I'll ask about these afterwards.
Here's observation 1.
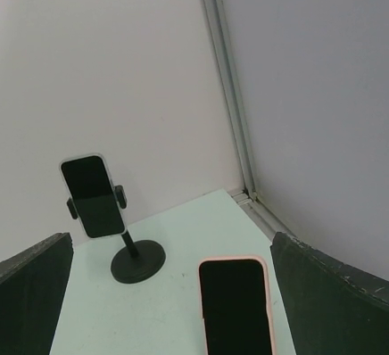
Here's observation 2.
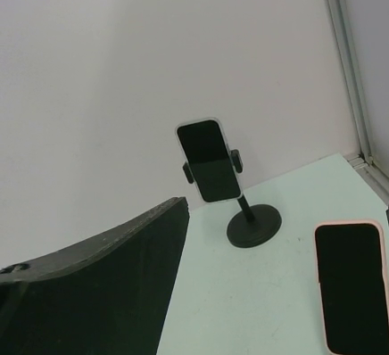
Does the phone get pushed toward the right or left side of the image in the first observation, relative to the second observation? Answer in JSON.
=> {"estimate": "left"}
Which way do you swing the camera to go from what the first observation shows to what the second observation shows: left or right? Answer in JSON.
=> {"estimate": "left"}
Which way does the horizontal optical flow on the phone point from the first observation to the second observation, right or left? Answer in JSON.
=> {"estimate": "right"}
